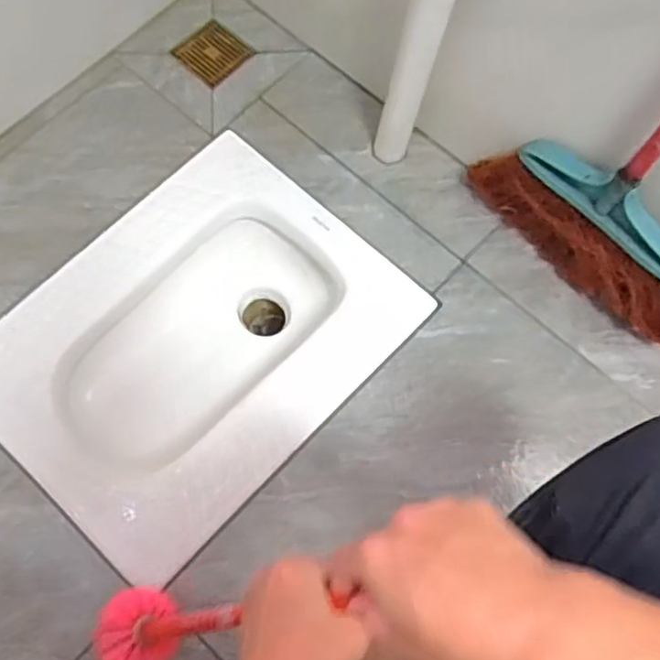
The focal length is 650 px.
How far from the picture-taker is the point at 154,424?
36.48 inches

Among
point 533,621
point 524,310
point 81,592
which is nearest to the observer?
point 533,621

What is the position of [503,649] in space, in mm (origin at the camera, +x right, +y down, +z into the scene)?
(77, 143, 289)

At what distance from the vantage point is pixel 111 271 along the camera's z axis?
891 millimetres

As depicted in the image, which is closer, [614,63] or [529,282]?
[614,63]

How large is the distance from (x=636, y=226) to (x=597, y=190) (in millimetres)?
63

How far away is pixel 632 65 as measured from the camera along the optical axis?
0.732 m

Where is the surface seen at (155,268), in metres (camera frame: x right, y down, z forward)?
(-0.251, -0.087, 0.915)

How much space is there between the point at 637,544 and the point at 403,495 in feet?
1.397

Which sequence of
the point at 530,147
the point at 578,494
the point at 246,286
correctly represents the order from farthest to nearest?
the point at 246,286
the point at 530,147
the point at 578,494

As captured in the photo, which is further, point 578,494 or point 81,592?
point 81,592

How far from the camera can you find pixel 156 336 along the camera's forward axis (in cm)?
92.8

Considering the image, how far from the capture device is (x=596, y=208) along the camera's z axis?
0.831 m

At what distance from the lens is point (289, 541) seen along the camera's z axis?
0.770 m

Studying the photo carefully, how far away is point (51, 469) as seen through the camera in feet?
2.606

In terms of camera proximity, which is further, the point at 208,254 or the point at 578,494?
the point at 208,254

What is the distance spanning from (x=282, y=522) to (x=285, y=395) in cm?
16.7

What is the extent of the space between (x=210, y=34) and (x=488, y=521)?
0.957m

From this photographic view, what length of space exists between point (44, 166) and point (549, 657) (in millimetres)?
930

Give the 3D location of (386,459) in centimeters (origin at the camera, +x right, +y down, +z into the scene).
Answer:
(7.2, 16.7, 83.6)

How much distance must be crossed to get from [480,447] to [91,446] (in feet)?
1.723

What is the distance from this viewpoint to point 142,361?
0.918 meters

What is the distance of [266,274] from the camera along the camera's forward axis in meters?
1.047
